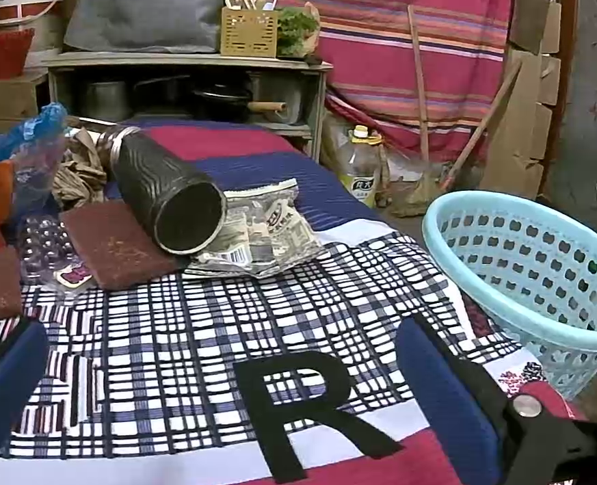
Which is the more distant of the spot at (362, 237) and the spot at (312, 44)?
The spot at (312, 44) is the more distant one.

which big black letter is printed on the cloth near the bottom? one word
R

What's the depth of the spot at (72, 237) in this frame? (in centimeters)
Roughly 26.7 cm from the viewpoint.

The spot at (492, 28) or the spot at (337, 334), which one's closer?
It looks like the spot at (337, 334) is nearer.

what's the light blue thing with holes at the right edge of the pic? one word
Basket

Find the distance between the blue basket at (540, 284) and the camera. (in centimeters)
The blue basket at (540, 284) sits about 45.1 cm away.

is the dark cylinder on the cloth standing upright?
No, it's lying on its side.

